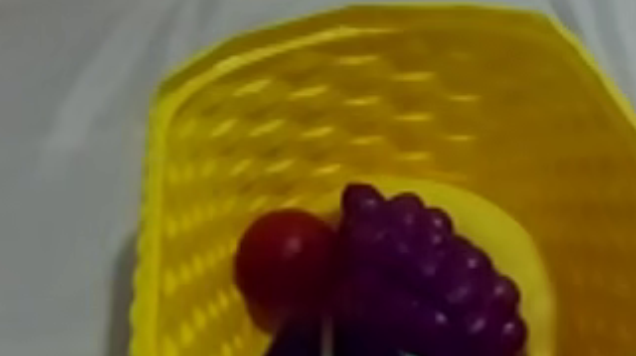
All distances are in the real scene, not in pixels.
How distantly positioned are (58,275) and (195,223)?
0.14 metres

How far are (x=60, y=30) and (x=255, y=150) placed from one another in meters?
0.36

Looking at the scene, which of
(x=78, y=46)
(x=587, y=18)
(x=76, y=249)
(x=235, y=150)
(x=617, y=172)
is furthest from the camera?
(x=78, y=46)

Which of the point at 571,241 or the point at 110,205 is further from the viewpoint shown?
the point at 110,205

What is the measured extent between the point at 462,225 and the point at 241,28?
0.30m

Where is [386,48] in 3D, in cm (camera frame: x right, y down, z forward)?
(3.3, -6.2, 36.6)

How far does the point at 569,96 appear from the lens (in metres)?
0.31

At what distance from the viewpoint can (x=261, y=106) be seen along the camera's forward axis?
14.45 inches

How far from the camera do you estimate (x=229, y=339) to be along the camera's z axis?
309 millimetres

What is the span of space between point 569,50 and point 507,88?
4.6cm

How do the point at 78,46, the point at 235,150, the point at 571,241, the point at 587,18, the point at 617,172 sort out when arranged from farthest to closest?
1. the point at 78,46
2. the point at 587,18
3. the point at 235,150
4. the point at 571,241
5. the point at 617,172

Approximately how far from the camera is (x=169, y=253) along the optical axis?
0.931 feet

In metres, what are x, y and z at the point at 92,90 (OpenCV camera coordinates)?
(-0.170, -0.065, 0.560)

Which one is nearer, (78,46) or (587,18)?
(587,18)

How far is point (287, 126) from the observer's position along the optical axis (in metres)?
0.38

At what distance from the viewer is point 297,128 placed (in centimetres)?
37.8

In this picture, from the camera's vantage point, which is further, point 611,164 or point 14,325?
point 14,325

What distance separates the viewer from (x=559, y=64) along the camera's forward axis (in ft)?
1.03

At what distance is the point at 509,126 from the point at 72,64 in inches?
15.24

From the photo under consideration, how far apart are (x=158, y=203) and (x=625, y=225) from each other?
0.579 feet

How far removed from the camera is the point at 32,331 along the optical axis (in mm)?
384

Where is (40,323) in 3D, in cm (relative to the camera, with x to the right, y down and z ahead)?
(-14.7, 7.8, 38.7)

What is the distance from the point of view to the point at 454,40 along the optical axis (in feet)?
1.17
